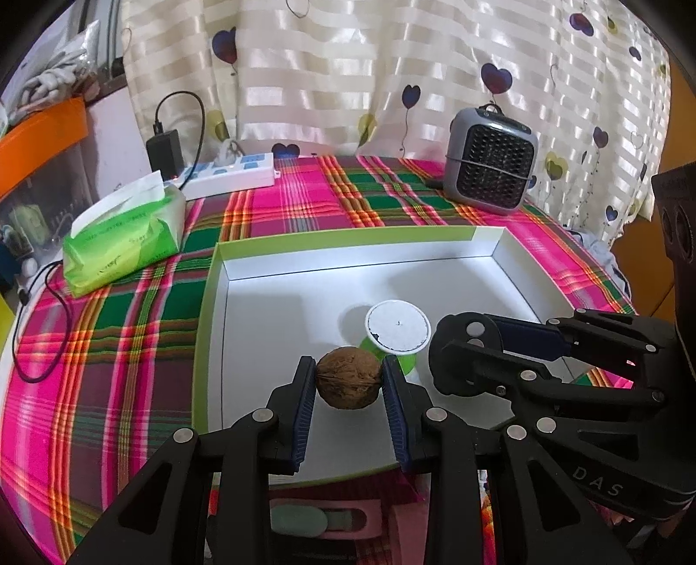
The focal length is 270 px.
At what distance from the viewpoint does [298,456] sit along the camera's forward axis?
0.069 meters

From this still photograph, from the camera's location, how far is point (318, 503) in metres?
0.082

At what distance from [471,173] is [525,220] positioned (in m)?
0.125

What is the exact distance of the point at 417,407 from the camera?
0.269 ft

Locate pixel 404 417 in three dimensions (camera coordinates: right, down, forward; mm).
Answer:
(18, 39, 78)

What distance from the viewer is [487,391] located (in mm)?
100

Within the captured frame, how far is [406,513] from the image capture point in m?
0.080

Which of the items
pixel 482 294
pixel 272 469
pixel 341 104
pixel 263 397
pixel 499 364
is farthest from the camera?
pixel 341 104

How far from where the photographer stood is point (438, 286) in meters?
0.199

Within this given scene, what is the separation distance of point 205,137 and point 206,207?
0.510ft

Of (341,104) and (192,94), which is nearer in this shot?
(192,94)

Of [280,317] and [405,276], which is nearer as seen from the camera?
[280,317]

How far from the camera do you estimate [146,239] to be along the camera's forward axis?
0.579 ft

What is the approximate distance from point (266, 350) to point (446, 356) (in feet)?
0.331

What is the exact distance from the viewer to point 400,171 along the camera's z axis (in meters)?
0.383

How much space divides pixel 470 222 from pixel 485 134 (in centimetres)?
11.2

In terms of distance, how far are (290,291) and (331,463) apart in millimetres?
116

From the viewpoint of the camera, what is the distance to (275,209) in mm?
271

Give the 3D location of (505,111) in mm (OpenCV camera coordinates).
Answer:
(307, -358, 361)

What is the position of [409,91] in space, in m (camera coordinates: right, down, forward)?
(0.097, -0.321, 0.325)

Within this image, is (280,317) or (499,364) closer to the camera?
(499,364)

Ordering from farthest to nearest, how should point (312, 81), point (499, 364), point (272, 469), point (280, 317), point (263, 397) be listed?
point (312, 81) > point (280, 317) > point (263, 397) > point (499, 364) > point (272, 469)

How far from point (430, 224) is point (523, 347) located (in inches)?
7.23
